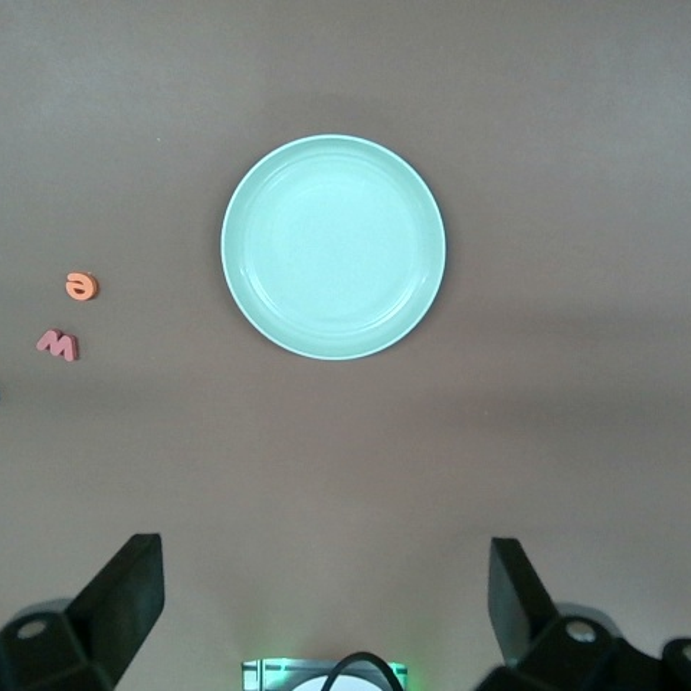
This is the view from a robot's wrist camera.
Along the tool axis, the blue plate seen at (333, 238) sits beyond the tool tip by 0.36 m.
On the wrist cam picture, the blue plate seen at (333, 238) is away from where the fingers aim, vertically, by 0.12 m up.
